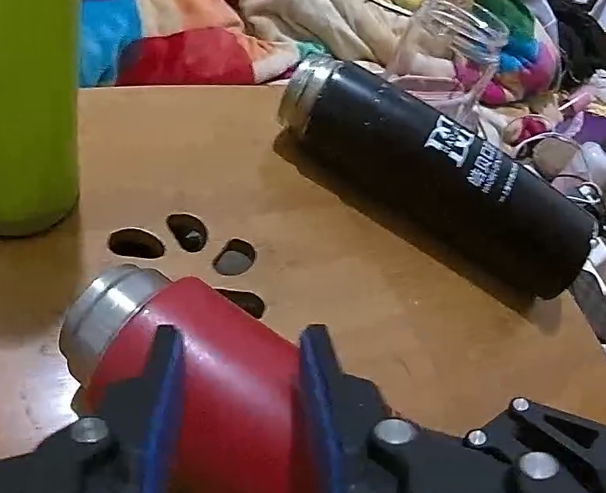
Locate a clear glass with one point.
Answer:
[456,43]

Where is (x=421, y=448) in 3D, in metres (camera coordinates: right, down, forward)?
(0.022, 0.036, 0.078)

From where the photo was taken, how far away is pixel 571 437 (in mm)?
168

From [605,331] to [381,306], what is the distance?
1.383 ft

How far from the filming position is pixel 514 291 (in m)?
0.29

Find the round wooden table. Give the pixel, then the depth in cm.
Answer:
(401, 278), 26.6 cm

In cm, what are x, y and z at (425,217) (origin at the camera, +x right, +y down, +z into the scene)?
(7.5, -1.7, 28.7)

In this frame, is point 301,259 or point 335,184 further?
point 335,184

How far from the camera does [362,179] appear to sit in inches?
11.50

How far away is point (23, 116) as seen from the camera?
15.6cm

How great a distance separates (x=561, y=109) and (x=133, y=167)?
0.93 metres

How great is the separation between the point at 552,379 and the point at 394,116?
184 mm

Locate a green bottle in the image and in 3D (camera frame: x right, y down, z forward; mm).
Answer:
[6, 27], at (-97, -73, 126)

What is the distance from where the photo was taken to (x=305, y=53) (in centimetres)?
59.7

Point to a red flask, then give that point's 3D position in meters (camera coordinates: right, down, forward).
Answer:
(237, 403), at (-0.017, 0.042, 0.124)

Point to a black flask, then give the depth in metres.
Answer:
(440, 176), 0.264 metres

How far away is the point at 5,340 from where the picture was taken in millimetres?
168

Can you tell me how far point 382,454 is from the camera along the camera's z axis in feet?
0.26

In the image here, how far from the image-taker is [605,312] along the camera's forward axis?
0.52m

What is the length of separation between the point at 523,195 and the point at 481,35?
0.11m

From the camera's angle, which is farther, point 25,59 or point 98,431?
point 25,59

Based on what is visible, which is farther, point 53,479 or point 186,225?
point 186,225
